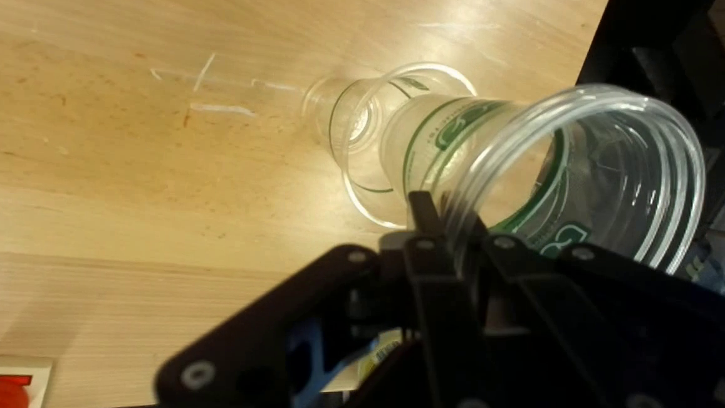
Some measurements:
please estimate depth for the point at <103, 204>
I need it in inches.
11.4 inches
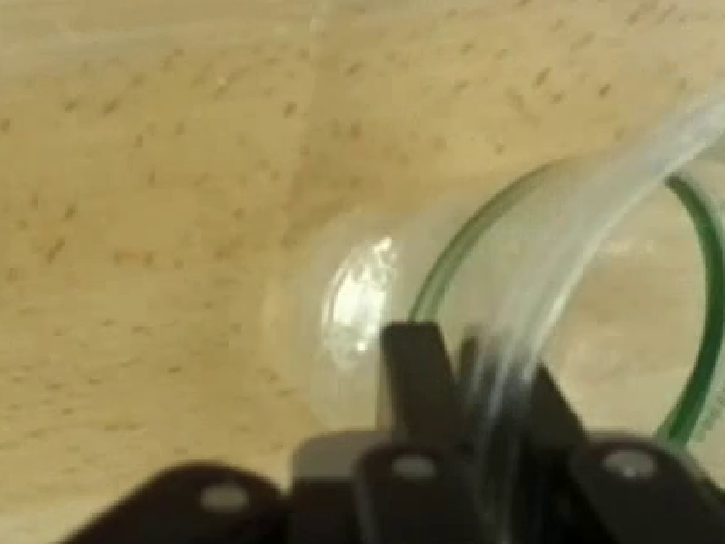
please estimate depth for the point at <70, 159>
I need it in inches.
9.5 inches
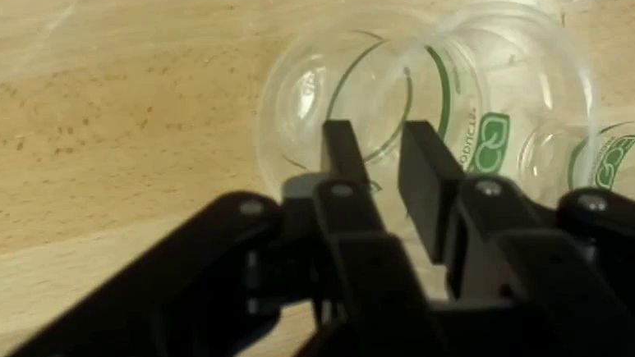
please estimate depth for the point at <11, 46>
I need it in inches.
11.3 inches
